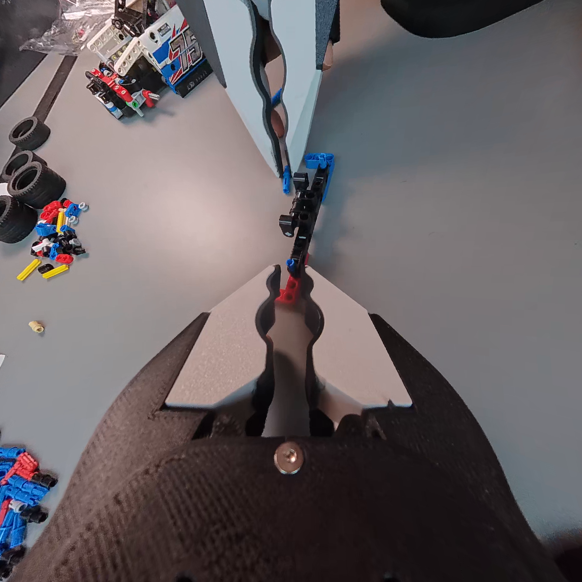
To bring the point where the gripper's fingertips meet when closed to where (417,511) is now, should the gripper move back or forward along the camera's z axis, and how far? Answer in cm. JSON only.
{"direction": "back", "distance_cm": 10.9}

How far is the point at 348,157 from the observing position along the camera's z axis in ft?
0.62

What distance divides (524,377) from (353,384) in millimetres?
110

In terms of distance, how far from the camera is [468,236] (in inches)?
5.87

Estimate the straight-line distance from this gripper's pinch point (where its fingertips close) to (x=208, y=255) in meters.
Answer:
0.07

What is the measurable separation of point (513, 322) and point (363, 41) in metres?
0.28

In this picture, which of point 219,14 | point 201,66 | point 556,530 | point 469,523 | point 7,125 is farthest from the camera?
point 7,125

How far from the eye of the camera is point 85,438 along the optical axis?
16.0 centimetres

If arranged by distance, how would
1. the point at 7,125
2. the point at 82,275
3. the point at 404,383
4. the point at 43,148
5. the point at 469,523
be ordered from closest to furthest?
1. the point at 469,523
2. the point at 404,383
3. the point at 82,275
4. the point at 43,148
5. the point at 7,125

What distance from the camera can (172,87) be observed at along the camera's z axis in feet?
0.87

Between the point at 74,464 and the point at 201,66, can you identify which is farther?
the point at 201,66

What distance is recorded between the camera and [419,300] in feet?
0.47

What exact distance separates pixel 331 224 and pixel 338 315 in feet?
0.32

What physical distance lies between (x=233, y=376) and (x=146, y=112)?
1.107ft

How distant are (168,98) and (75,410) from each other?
0.32m

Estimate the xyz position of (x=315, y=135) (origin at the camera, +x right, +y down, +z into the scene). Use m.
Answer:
(0.021, -0.131, 0.206)

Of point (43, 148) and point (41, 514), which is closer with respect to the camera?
point (41, 514)

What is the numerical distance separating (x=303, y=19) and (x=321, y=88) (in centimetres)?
9.8

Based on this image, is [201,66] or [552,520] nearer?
[552,520]

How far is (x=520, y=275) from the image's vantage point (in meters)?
0.14

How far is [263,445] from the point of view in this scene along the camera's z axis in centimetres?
5.2

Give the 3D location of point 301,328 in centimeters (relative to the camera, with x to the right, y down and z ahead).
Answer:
(0.7, 2.3, 15.4)

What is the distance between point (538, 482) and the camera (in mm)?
106

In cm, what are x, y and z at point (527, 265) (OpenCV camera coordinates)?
(13.2, -1.4, 13.6)

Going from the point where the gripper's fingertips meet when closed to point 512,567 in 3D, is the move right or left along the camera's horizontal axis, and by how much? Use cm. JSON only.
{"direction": "right", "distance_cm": 3.4}

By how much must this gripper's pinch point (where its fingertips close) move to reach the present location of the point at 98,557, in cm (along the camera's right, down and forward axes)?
(-3.0, 5.6, -11.4)

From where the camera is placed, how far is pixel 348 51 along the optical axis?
0.762 feet
